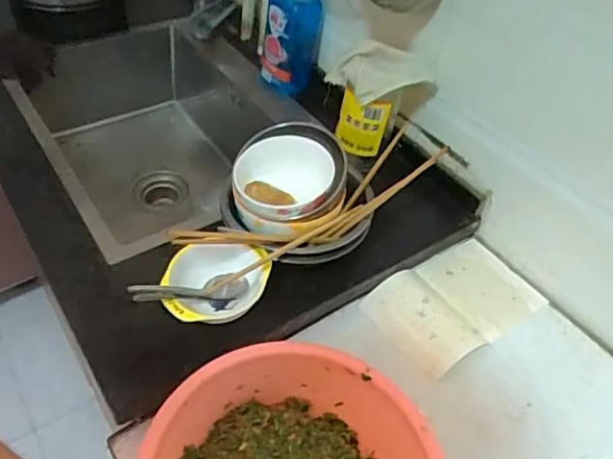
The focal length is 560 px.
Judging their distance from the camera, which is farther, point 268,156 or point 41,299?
point 41,299

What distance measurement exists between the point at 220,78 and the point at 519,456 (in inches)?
34.90

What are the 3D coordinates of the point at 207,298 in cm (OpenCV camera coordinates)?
(-12.4, 8.5, 69.4)

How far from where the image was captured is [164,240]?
2.473 ft

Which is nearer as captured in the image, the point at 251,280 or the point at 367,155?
the point at 251,280

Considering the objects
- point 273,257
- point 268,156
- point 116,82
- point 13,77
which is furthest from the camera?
point 116,82

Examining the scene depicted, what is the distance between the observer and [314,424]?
0.630m

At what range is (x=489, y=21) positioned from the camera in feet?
2.505

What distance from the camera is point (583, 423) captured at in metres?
0.705

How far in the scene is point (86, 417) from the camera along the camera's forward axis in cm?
138.4

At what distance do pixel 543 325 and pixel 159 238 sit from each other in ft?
1.771

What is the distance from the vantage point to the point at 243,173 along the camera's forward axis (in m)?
0.796

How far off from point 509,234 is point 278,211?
400 mm

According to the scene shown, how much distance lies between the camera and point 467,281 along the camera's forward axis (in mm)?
828

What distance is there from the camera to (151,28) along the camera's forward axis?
116.2 centimetres

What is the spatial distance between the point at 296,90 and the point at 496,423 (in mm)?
649

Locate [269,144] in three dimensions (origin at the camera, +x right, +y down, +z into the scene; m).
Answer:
(-0.052, -0.118, 0.775)

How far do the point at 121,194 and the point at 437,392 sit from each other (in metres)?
0.782

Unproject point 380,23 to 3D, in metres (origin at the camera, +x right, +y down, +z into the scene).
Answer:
(0.113, -0.317, 0.859)

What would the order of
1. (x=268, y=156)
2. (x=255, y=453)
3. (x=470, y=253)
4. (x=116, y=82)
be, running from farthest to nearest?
1. (x=116, y=82)
2. (x=470, y=253)
3. (x=268, y=156)
4. (x=255, y=453)

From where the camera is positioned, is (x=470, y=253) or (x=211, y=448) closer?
(x=211, y=448)

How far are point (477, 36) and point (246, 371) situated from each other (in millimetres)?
545

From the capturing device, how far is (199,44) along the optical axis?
112.3 centimetres
